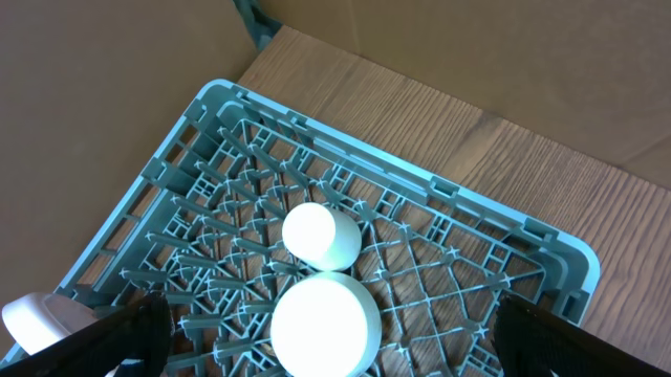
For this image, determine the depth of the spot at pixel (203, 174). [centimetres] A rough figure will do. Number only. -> 51
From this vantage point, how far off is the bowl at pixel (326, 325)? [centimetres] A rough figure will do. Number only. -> 34
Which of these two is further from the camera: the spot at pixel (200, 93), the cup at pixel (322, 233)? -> spot at pixel (200, 93)
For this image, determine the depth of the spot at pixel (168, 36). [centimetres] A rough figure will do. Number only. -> 46
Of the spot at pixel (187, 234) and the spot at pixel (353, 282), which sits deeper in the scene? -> spot at pixel (187, 234)
